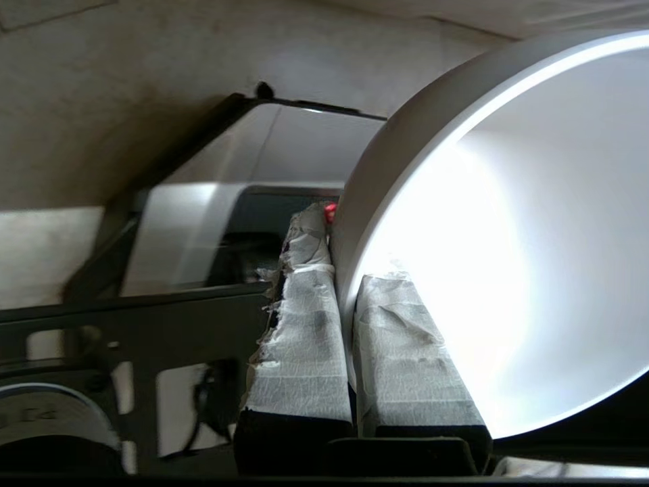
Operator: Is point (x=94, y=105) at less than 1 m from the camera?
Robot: yes
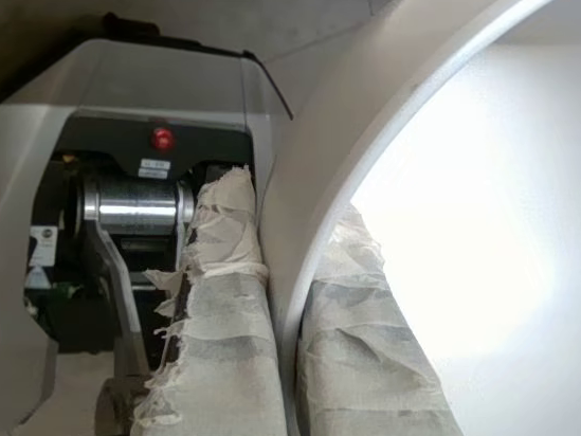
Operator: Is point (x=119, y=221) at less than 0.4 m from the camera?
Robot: no
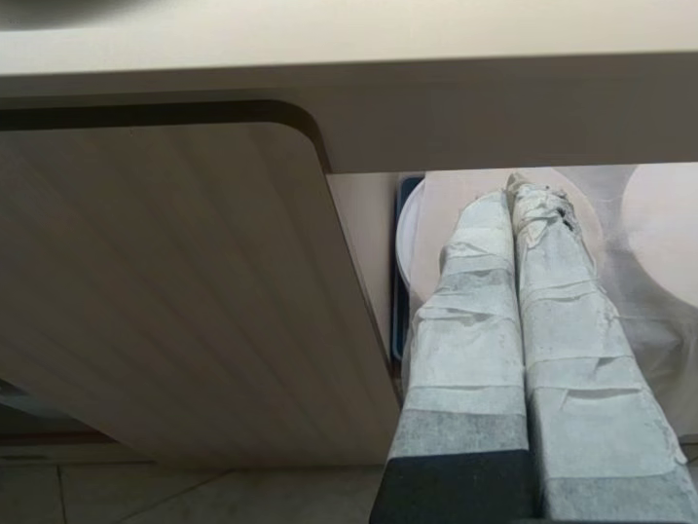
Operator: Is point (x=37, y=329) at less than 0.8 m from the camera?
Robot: yes
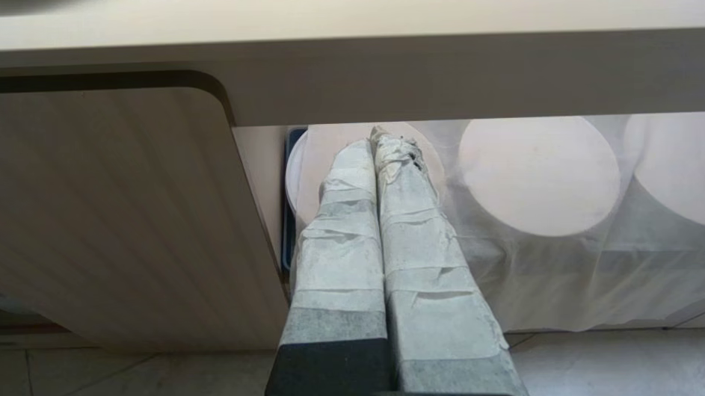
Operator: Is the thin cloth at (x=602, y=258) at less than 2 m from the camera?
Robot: yes
